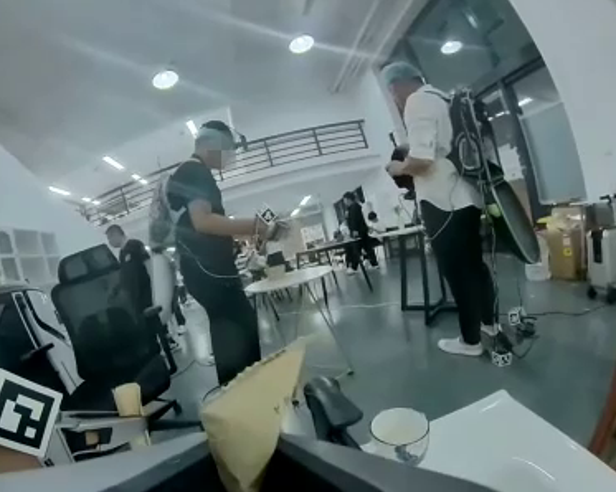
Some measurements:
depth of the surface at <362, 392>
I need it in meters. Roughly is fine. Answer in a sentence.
From where the picture was taken, the surface at <362, 392> is about 1.20 m away.
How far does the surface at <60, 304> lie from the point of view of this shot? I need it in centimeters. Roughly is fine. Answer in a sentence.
Measured from the camera, the surface at <60, 304> is 91 cm away.
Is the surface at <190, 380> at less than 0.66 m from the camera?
no
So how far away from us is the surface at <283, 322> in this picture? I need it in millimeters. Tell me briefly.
The surface at <283, 322> sits 2759 mm from the camera.
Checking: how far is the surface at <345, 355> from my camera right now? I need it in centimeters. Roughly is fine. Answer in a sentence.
The distance between the lens and the surface at <345, 355> is 167 cm.
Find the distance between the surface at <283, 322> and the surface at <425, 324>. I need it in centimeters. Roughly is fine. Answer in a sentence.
A straight line from the surface at <283, 322> to the surface at <425, 324> would be 153 cm long.
